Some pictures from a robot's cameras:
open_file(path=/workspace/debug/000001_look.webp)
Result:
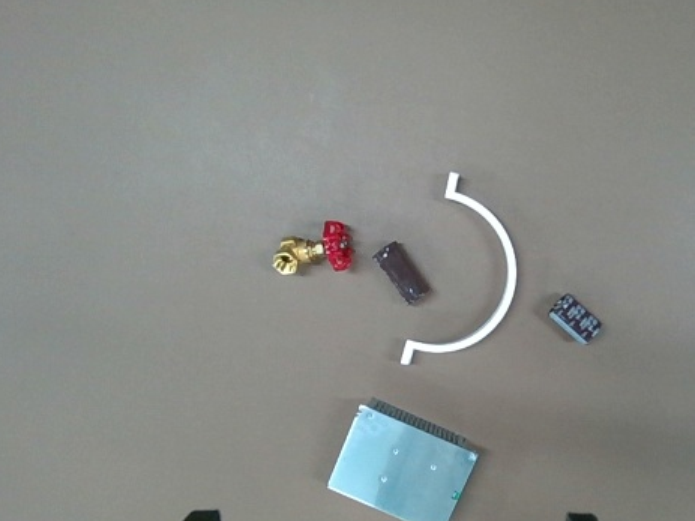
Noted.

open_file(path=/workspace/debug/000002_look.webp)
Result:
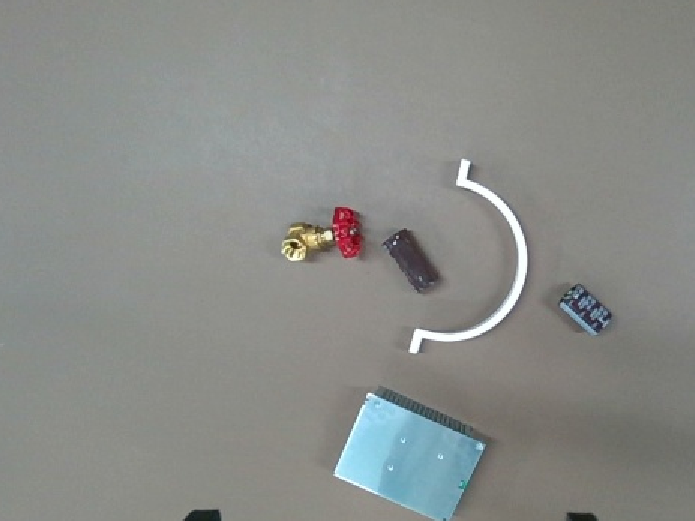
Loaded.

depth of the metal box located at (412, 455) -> about 59.4 cm
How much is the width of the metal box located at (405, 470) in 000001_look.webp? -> about 13.1 cm
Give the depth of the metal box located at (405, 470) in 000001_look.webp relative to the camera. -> about 59.6 cm
